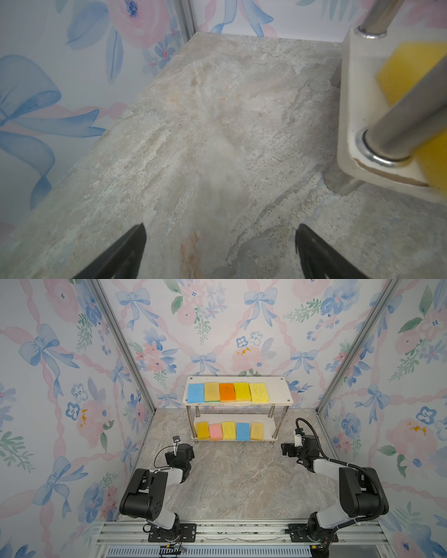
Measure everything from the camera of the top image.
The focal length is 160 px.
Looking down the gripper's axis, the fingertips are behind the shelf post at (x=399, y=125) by 1.7 cm.
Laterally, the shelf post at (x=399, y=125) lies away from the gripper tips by 9.8 cm right.
